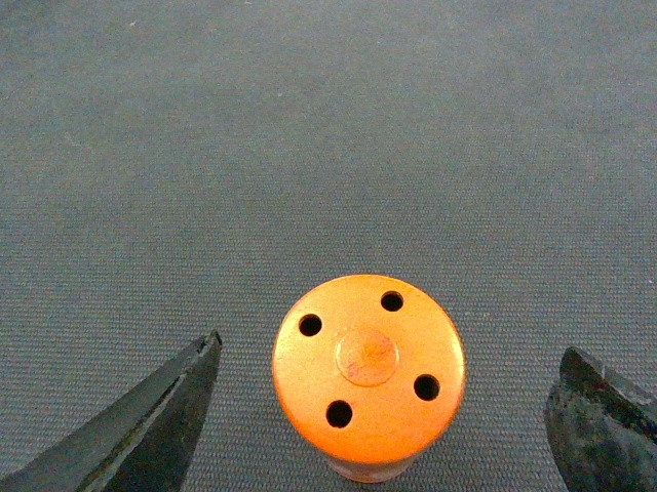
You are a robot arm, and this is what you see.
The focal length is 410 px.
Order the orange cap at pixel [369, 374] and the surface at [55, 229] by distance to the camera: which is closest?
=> the orange cap at pixel [369, 374]
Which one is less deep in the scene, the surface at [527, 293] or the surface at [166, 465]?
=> the surface at [166, 465]
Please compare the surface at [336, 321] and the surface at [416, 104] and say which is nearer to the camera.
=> the surface at [336, 321]
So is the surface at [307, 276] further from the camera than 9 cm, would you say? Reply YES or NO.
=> YES
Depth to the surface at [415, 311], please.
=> 10.1 cm
